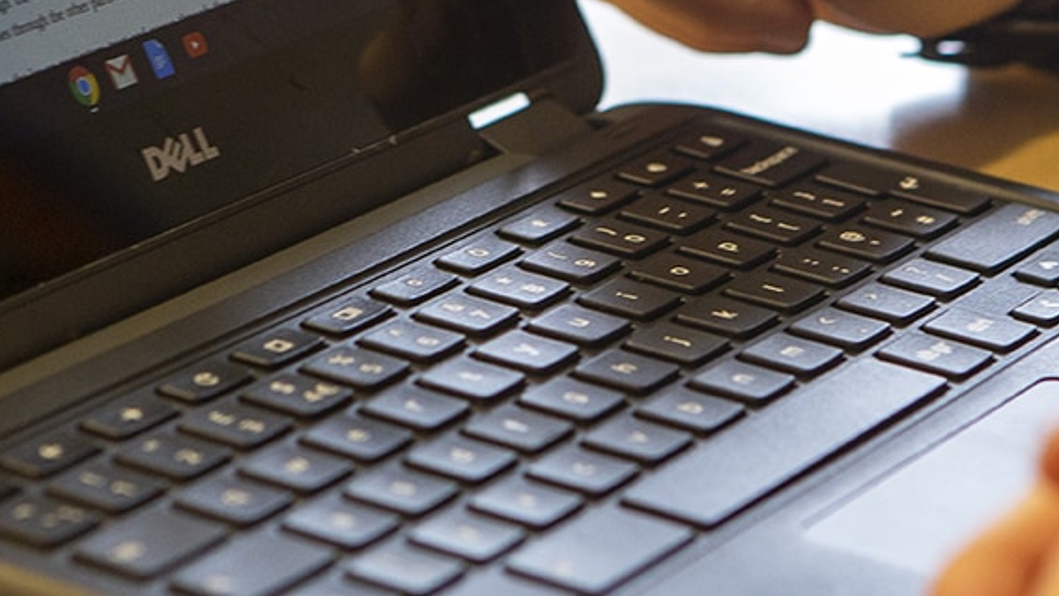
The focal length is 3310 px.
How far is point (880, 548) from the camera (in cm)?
57.6
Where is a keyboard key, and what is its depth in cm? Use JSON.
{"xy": [781, 441], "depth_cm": 60.8}
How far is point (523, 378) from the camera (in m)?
0.631
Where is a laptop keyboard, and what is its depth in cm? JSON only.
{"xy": [544, 402], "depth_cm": 61.9}
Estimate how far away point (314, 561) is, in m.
0.570
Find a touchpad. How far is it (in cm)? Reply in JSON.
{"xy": [949, 484], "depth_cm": 59.8}
